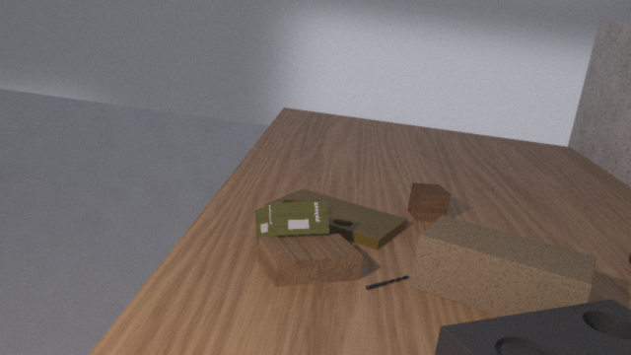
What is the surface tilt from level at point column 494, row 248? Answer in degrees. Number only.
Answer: 0
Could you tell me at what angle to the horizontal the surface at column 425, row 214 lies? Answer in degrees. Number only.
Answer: 90
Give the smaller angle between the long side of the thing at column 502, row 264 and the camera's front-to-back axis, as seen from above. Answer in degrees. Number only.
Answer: 65
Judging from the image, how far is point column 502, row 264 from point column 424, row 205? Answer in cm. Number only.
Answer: 25.6
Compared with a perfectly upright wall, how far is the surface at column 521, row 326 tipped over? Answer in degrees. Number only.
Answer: 90
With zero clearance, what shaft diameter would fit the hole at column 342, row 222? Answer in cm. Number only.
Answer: 2.5
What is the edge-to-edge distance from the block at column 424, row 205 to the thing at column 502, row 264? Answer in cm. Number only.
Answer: 13.8
